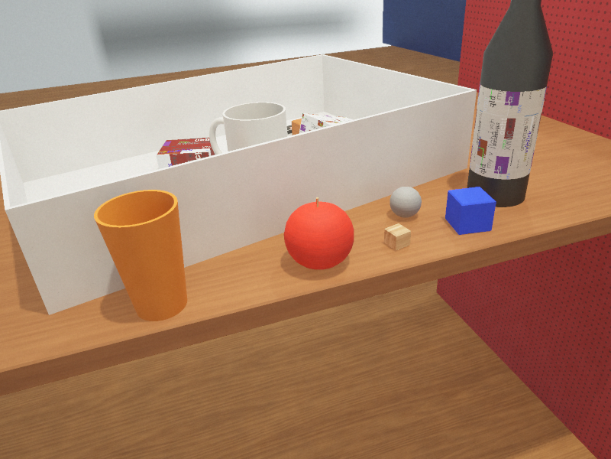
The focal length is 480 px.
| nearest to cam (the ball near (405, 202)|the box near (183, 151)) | ball |
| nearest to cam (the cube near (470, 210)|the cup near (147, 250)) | cup |
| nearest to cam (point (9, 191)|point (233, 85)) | point (9, 191) |
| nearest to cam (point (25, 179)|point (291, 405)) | point (25, 179) |
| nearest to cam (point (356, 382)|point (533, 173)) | point (533, 173) |
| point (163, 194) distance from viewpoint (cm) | 46 |
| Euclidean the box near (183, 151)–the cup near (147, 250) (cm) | 39 |
